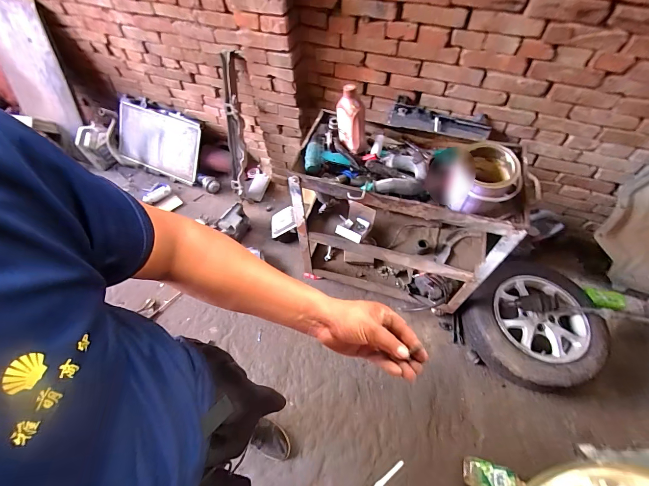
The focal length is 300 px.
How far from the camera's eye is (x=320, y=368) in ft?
4.50

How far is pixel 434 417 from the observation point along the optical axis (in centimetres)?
127.4

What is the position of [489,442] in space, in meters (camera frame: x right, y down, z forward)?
(0.679, 0.818, 1.240)

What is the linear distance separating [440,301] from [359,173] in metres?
0.76

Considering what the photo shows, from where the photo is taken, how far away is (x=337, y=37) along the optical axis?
4.218 feet

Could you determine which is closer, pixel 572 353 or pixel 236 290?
pixel 236 290

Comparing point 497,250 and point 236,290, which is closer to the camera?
point 236,290

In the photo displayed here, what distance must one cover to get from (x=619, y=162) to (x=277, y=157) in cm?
162.5

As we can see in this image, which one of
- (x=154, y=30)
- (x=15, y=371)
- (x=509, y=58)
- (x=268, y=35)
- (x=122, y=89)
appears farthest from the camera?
(x=122, y=89)

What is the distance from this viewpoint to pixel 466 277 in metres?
1.16

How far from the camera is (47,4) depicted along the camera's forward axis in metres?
1.59

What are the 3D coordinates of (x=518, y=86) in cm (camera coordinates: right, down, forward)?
(75.8, -61.1, 118.2)

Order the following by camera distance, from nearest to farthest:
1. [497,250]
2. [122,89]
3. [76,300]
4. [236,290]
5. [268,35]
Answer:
1. [76,300]
2. [236,290]
3. [497,250]
4. [268,35]
5. [122,89]

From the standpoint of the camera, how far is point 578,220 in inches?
61.62

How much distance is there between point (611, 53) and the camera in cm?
99.9

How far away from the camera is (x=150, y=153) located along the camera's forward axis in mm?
2009

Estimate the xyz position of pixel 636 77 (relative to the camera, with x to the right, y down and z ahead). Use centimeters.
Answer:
(105.9, -56.4, 102.7)

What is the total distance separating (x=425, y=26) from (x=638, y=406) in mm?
1746

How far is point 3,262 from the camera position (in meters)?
0.18

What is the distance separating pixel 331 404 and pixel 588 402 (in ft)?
3.50

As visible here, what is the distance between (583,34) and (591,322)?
109.7 centimetres

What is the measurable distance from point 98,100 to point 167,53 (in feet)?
2.47

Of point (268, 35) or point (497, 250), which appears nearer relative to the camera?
point (497, 250)
